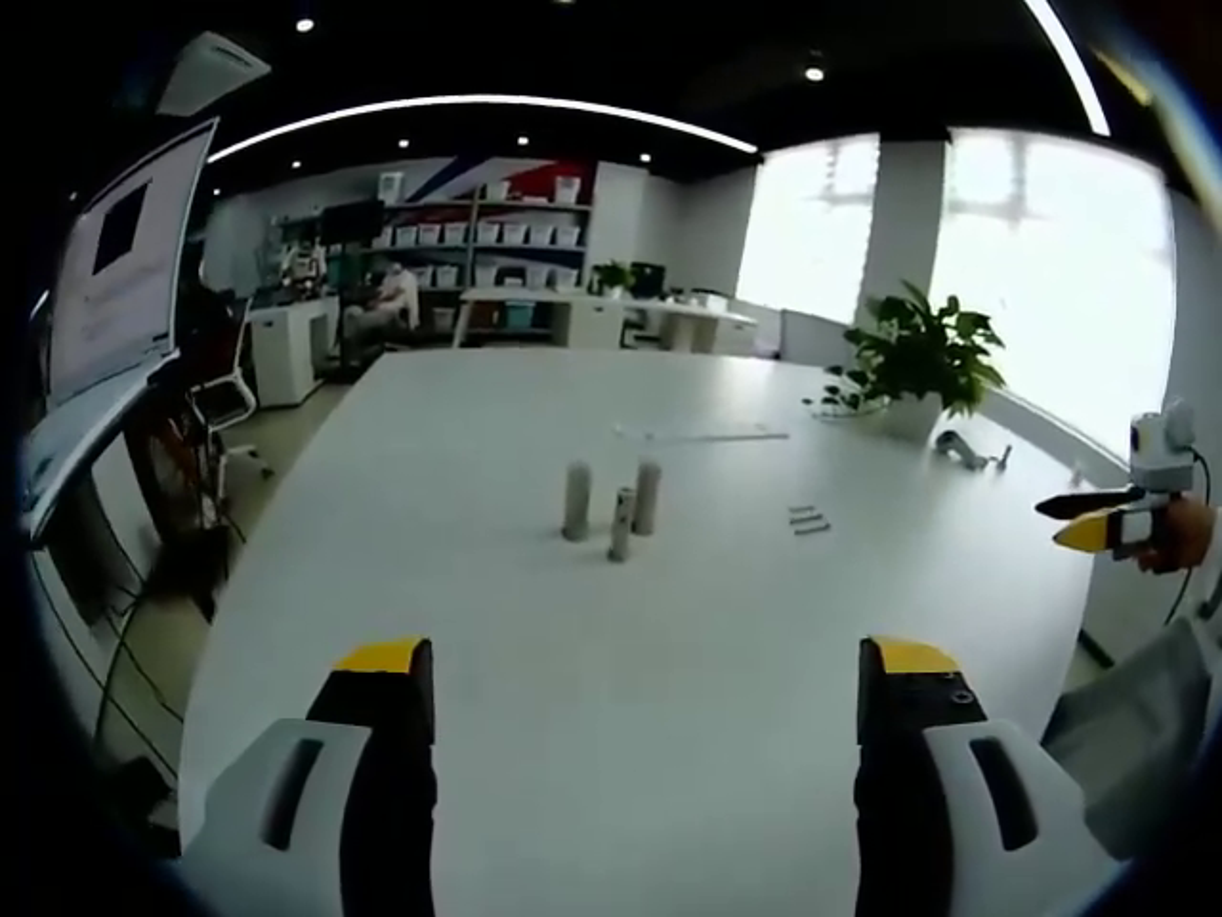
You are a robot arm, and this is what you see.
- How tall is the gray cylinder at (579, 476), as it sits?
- Roughly 63 millimeters.
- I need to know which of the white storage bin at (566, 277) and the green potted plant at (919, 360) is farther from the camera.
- The white storage bin.
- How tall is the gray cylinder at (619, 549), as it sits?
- Roughly 62 millimeters.
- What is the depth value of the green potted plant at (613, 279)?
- Roughly 3055 millimeters.
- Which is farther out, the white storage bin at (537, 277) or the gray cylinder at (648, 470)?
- The white storage bin.
